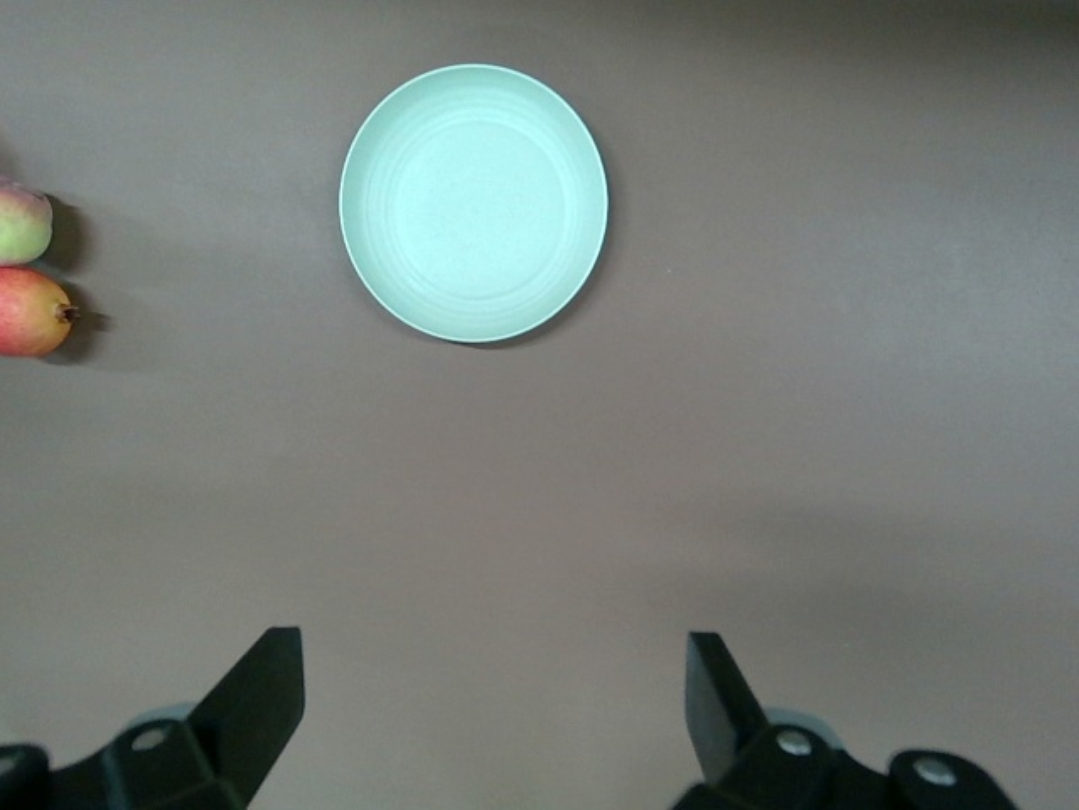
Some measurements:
Ignore everything else; how wide is the plate?
A: 22 in
B: 14 in
C: 9 in
D: 6 in
C

I'd like the distance from the camera to the red fruit at (39, 313).
A: 22 in
B: 38 in
C: 13 in
A

In this picture, how far from the camera is the plate?
A: 22 in
B: 13 in
A

